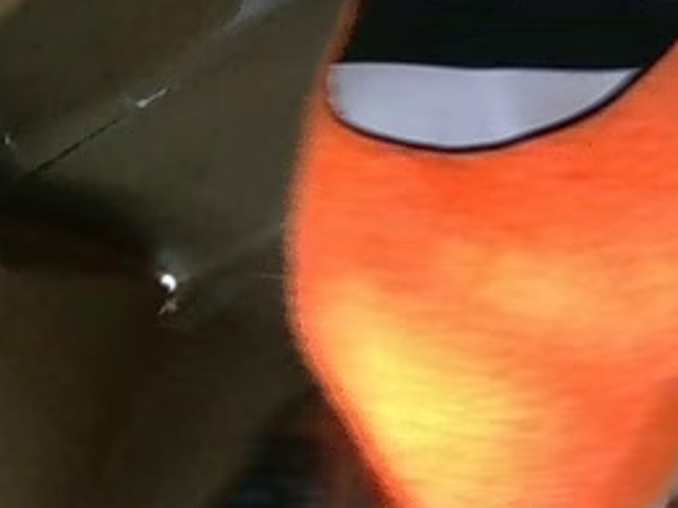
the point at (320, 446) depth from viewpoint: 9 cm
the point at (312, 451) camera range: 9 cm
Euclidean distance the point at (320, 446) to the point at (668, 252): 3 cm
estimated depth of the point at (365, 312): 8 cm
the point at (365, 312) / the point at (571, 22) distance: 3 cm
